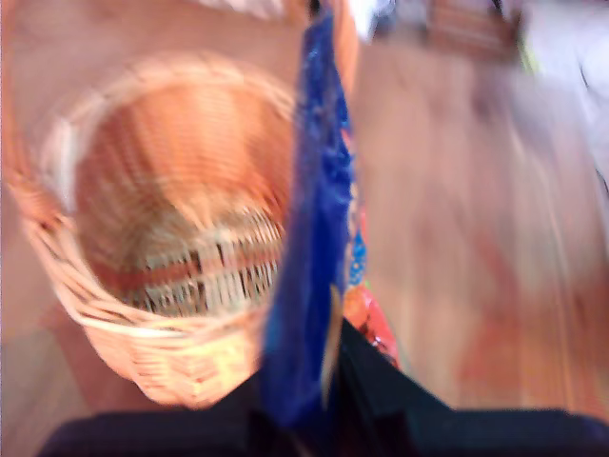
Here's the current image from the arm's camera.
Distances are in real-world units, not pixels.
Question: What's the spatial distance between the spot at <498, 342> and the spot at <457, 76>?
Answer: Roughly 37.7 centimetres

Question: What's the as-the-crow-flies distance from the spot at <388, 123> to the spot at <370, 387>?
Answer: Roughly 46.5 centimetres

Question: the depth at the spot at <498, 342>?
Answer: Roughly 36.0 centimetres

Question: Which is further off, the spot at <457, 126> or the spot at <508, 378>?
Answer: The spot at <457, 126>

